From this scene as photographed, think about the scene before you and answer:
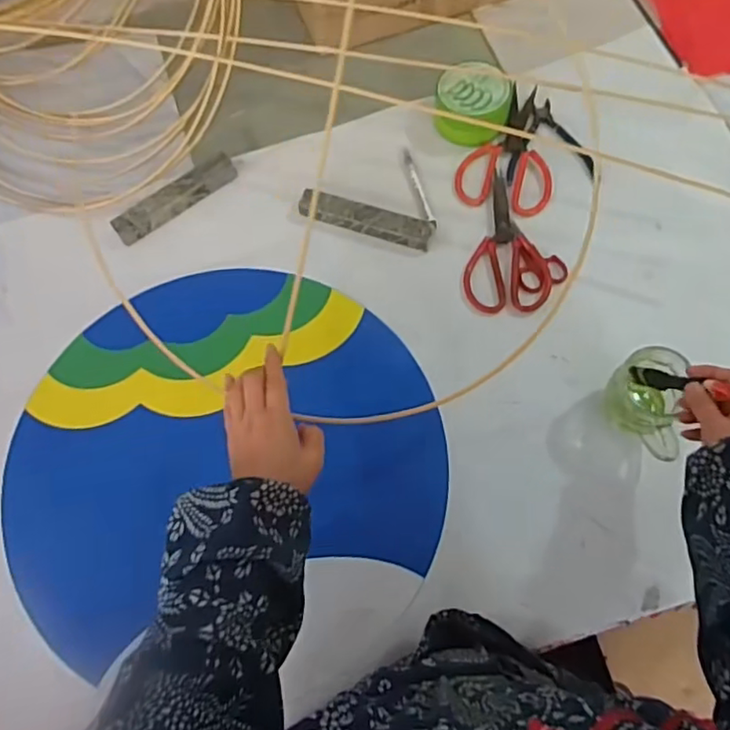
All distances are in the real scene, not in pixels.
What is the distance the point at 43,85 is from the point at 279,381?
2.208ft

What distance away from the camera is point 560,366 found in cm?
73.8

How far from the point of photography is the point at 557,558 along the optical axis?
669 millimetres

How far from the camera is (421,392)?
0.733 meters

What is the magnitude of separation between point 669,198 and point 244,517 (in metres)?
0.678

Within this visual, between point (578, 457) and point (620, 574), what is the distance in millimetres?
129

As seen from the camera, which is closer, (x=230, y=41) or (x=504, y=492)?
(x=504, y=492)

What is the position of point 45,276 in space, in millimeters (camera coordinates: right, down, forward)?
(-417, -115, 812)

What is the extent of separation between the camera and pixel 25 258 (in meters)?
0.827

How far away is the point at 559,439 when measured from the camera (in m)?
0.715

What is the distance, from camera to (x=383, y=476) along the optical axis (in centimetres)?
69.3

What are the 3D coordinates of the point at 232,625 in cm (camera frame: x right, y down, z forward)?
(-9.7, 19.0, 45.5)

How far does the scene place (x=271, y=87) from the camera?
89.5cm

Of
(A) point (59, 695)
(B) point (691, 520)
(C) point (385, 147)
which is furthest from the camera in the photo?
(C) point (385, 147)

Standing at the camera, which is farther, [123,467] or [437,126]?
[437,126]

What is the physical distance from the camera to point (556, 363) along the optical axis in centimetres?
73.9

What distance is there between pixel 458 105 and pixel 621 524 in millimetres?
565

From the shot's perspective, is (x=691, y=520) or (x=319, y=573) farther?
(x=319, y=573)

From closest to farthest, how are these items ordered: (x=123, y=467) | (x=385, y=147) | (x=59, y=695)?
(x=59, y=695)
(x=123, y=467)
(x=385, y=147)

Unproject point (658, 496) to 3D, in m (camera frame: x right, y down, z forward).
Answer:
(0.320, 0.143, 0.679)

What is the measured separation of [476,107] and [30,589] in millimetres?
792

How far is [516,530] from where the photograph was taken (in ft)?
2.236

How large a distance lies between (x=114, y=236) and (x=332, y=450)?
0.411m
